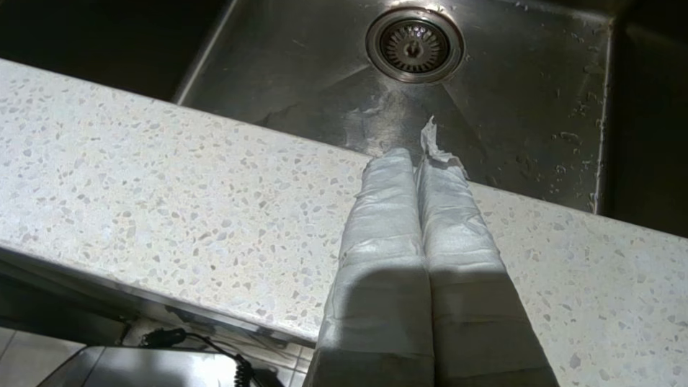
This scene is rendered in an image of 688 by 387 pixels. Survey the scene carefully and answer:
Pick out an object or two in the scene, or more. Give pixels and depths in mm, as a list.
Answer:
- sink (309, 56): 563 mm

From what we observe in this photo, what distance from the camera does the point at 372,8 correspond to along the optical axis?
592 mm

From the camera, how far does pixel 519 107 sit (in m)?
0.53

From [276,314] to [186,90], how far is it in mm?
401

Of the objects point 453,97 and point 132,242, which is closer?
point 132,242

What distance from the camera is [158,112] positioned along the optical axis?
0.854ft

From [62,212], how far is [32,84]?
0.281ft

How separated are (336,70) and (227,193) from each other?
35.0 centimetres

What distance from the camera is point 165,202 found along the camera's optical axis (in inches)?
9.38

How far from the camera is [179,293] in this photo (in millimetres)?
219

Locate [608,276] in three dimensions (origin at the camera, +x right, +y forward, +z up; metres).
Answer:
(0.126, 0.214, -0.039)

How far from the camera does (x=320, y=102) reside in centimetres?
53.6

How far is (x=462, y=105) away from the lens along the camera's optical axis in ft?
1.74

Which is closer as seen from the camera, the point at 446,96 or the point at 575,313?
the point at 575,313

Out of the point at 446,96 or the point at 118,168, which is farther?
the point at 446,96

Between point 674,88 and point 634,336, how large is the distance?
0.31 meters

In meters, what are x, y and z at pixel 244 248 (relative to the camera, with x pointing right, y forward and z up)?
(-0.048, 0.227, -0.026)

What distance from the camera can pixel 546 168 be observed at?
0.49 metres
